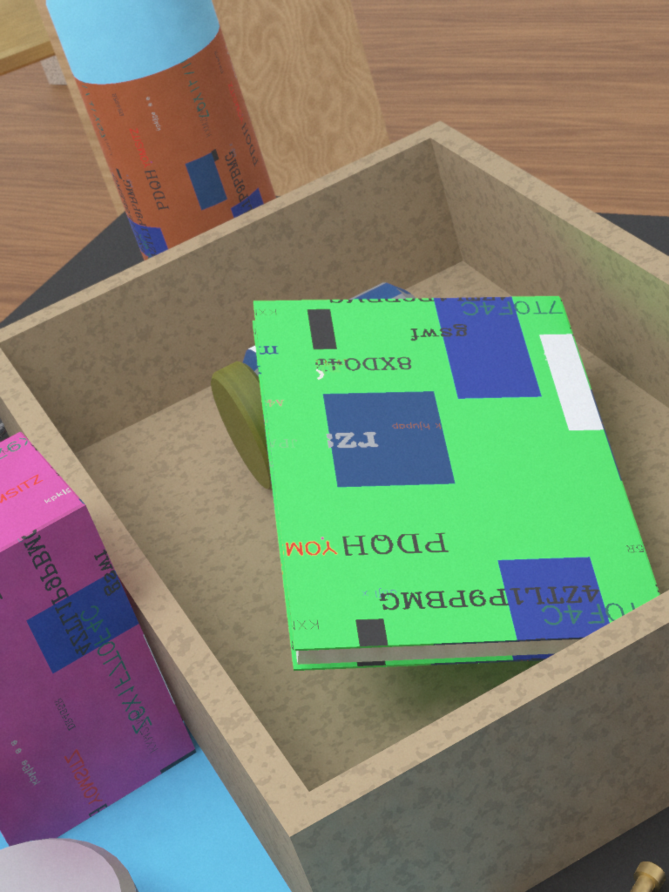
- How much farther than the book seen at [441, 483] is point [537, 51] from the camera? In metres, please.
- About 2.32 m.
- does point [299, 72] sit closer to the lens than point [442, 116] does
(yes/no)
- yes
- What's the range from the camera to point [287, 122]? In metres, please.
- About 2.39 m.
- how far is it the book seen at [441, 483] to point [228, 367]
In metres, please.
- Approximately 0.14 m.
